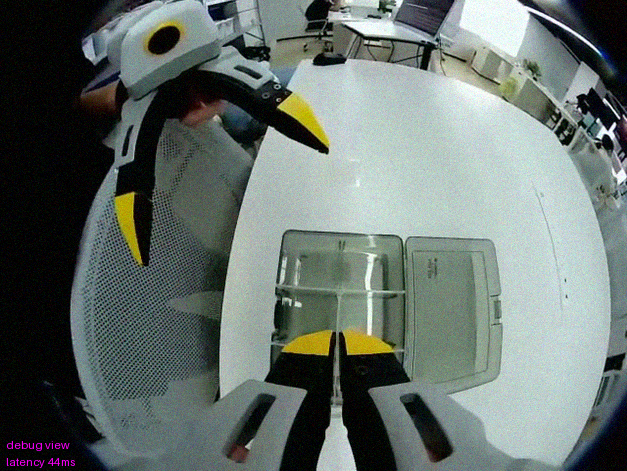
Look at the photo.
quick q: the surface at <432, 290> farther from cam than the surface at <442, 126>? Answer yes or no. No
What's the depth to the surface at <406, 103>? Approximately 36.3 centimeters
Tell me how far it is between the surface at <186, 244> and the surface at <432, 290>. Approximately 27.2 centimeters
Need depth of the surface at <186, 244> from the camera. Approximately 19.8 centimeters
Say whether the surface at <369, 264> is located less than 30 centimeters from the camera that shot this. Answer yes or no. Yes
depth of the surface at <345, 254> Approximately 23.4 centimeters
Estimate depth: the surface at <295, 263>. Approximately 23.2 centimeters
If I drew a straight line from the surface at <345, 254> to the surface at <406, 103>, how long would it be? Approximately 37.5 centimeters
